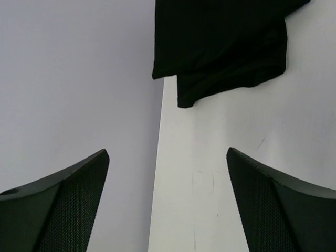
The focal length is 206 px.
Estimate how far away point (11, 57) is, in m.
0.283
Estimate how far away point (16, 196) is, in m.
0.067
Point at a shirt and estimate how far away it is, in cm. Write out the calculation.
Pixel: (220, 42)
Endpoints: (155, 54), (286, 54)
Size in the image = 286 - 155 = 131 px
Physical size ≈ 15.3 cm
Distance = focal length × physical size / size in the image = 206 × 15.3 / 131 = 24.1 cm
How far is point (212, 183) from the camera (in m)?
0.270
